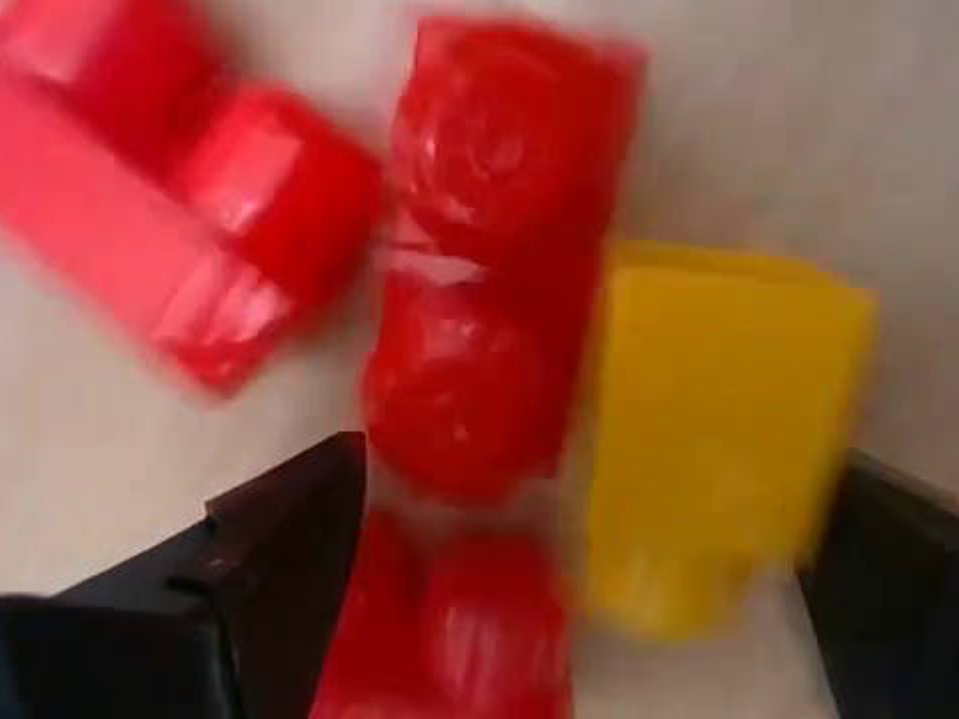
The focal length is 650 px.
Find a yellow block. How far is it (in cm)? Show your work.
Pixel: (738, 330)
Opposite edges: (596, 433), (839, 459)
Size in pixels = sqrt((839 - 596)^2 + (459 - 433)^2) = 244 px
Physical size: about 3.3 cm
Depth = focal length * physical size / size in pixels = 650 * 3.3 / 244 = 8.8 cm
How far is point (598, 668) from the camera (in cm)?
13.8
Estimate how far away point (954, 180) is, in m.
0.104
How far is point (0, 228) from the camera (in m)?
0.093
